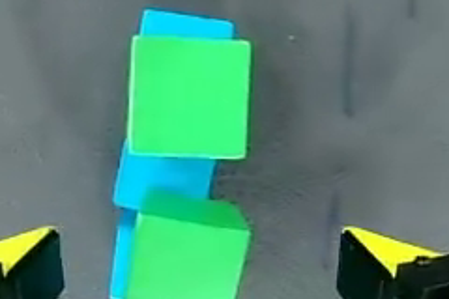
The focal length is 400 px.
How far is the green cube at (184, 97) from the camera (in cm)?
9.8
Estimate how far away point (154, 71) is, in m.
0.097
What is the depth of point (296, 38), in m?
0.158
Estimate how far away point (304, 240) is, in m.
0.158
